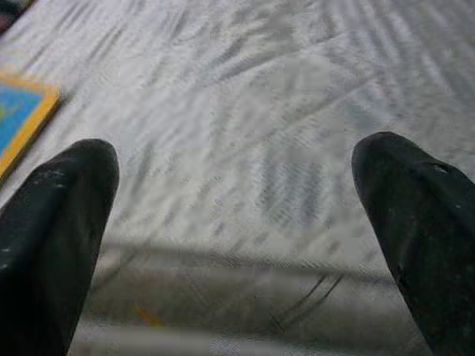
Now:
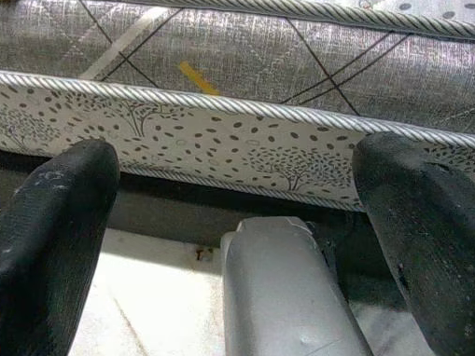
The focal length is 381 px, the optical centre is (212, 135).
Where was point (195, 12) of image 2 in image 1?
[146, 258]
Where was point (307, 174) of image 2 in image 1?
out of view
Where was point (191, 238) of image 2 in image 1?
out of view
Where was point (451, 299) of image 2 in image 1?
on the gripper
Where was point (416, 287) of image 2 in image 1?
on the gripper
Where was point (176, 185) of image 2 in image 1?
out of view
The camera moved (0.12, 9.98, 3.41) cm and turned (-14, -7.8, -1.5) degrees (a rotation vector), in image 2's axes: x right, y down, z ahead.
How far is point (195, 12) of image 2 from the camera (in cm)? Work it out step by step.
In image 1: (146, 258)
Lens distortion: small
Without the rotation = (146, 258) rotated by (14, 7.8, 1.5) degrees = (199, 159)
Disparity in y = 159 − 12 = 147 px
Pixels from centre = 159 − 135 = 24 px
Depth = (focal length × move down − pixels from centre × move ahead) / disparity = (381 × 9.98 − 24 × 3.41) / 147 = (3802.38 − 81.84) / 147 = 3720.54 / 147 = 25.3 cm
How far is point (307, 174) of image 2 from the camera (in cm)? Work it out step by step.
In image 1: out of view, so can't triangulate
Depth ≈ 33.4 cm
